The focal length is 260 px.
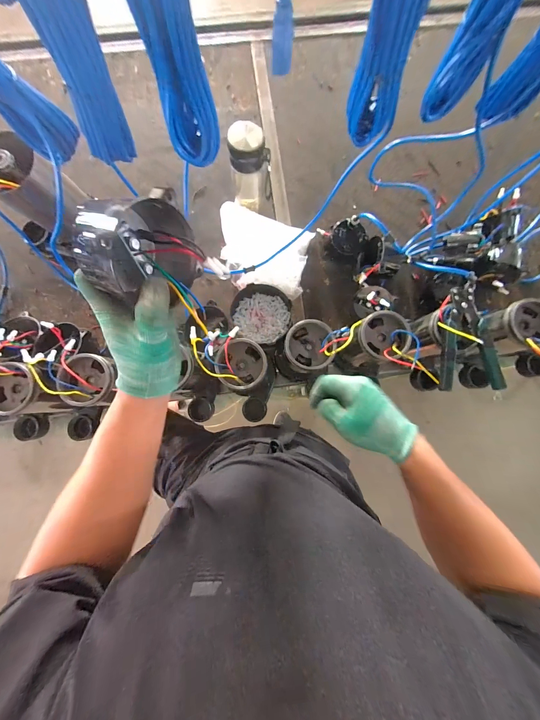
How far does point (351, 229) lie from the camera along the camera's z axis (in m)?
0.603

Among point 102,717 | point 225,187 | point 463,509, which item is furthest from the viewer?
point 225,187

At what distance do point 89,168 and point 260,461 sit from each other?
0.875 m

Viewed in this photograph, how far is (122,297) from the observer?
0.787 ft

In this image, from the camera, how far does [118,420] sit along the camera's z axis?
0.270 meters

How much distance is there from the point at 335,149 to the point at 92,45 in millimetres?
606

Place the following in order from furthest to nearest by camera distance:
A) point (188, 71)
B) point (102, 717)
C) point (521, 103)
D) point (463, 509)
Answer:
point (521, 103) > point (463, 509) > point (188, 71) > point (102, 717)

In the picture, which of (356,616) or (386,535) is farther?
(386,535)

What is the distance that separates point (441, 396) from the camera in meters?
1.435

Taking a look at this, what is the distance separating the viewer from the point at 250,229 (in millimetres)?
626

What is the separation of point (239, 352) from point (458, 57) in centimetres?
47.0

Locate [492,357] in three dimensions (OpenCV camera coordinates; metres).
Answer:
(0.379, -0.004, 0.444)

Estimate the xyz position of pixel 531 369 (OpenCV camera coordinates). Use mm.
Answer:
(604, 23, 600)

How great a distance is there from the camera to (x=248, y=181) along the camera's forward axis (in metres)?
0.550

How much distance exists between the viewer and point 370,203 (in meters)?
0.696

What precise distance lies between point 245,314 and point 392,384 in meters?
1.272

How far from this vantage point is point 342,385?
34.8 centimetres

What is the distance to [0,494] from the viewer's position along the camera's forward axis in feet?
4.307

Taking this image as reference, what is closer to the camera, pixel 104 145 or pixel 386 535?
pixel 386 535

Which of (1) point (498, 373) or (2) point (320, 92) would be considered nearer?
(1) point (498, 373)

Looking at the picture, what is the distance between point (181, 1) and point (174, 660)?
20.29 inches

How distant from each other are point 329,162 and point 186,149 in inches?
20.12

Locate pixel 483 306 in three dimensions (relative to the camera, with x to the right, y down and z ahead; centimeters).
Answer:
(52.9, -13.1, 64.4)
